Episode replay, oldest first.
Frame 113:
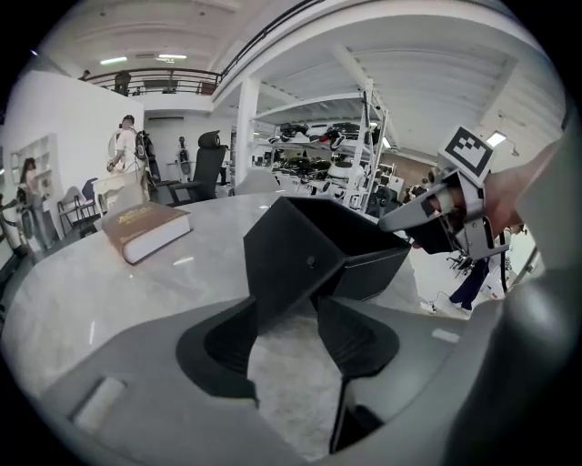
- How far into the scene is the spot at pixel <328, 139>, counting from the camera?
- Its depth is about 106.2 cm.
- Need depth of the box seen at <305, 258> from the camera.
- 13.9 cm from the camera.
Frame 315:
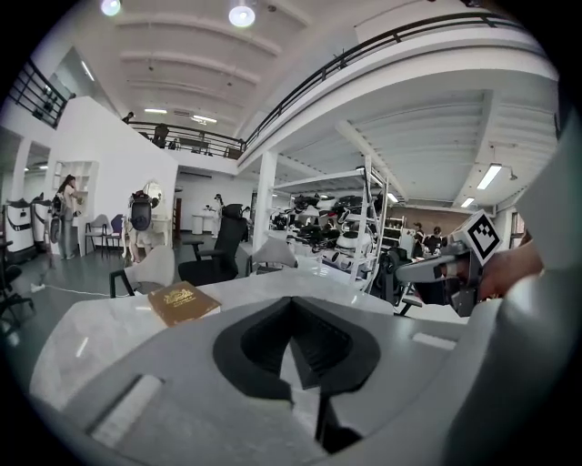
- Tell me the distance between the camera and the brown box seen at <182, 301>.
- About 34.2 cm from the camera.
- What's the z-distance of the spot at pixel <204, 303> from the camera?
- Close to 36.6 cm.
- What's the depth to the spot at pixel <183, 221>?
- The depth is 438.2 cm.
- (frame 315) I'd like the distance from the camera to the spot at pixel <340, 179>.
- Roughly 146.0 cm from the viewpoint.
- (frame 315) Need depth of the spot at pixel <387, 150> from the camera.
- It's roughly 213.2 cm from the lens.
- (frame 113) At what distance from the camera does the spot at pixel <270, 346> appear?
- The depth is 11.5 cm.
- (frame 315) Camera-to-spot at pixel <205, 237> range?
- The depth is 461.5 cm.
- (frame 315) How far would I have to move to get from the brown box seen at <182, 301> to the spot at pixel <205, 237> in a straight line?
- I'd say 510.5 cm.
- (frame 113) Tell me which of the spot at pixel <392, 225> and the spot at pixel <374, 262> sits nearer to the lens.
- The spot at pixel <374, 262> is the nearer one.
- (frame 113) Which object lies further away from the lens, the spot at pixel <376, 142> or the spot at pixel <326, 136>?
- The spot at pixel <376, 142>, I'd say.
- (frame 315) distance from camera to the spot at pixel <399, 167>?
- Close to 257.8 cm.
